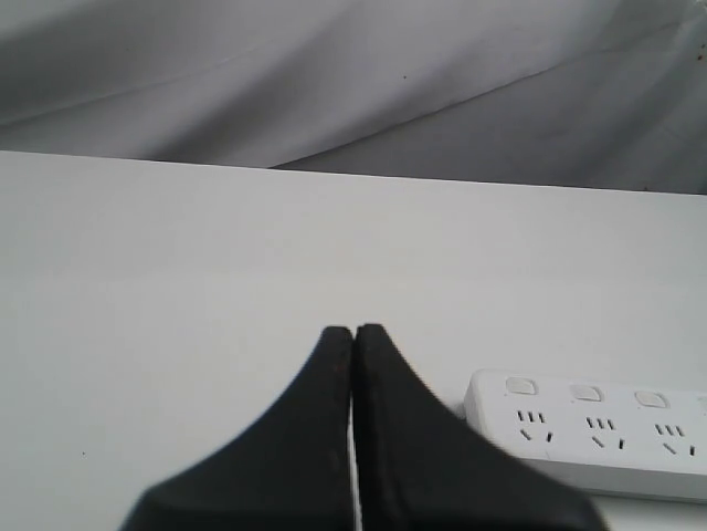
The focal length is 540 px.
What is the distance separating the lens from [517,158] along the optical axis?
973mm

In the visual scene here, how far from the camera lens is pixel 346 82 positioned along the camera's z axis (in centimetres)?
84.5

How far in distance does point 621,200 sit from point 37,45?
0.807 m

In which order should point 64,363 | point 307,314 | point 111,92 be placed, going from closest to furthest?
point 64,363, point 307,314, point 111,92

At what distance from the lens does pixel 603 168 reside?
1.015 metres

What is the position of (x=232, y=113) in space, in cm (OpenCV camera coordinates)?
(-18.4, -19.7, 84.5)

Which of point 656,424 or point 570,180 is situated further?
point 570,180

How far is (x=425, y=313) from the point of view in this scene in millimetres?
458

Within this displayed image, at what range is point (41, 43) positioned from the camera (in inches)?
29.64

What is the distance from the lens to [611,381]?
0.405 meters

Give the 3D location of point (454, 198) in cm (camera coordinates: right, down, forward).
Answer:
(12.6, -5.2, 66.4)

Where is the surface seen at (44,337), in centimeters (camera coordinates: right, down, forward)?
(-22.0, 7.0, 39.5)

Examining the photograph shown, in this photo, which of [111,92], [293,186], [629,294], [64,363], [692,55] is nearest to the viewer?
[64,363]

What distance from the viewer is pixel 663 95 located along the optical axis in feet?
3.118

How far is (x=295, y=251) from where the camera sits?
1.728 ft

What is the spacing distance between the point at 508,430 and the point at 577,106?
767 mm

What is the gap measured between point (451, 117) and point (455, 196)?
284mm

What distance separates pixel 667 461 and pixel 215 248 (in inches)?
15.39

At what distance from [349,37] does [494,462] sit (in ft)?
2.669

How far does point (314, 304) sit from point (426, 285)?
10.8 cm

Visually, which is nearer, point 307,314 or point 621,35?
point 307,314

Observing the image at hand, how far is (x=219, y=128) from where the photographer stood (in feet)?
2.804

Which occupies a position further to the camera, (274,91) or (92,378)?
(274,91)
